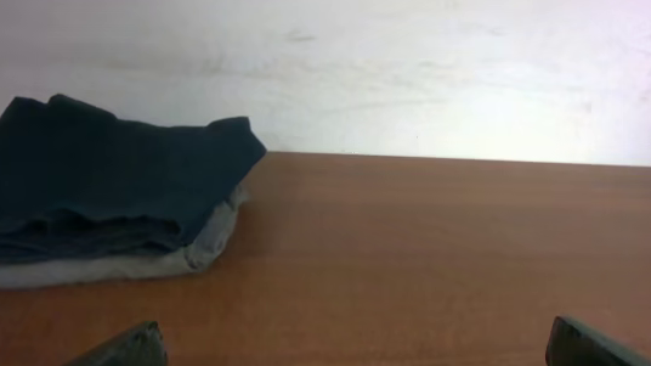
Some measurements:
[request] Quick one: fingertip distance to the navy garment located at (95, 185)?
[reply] approx. 36 cm
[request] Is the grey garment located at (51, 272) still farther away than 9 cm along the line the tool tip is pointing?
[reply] yes
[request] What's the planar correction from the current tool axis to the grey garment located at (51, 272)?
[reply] left 25 cm / down 12 cm
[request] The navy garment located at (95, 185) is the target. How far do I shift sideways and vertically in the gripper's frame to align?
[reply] left 24 cm / down 7 cm
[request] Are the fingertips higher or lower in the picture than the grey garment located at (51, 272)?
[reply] lower
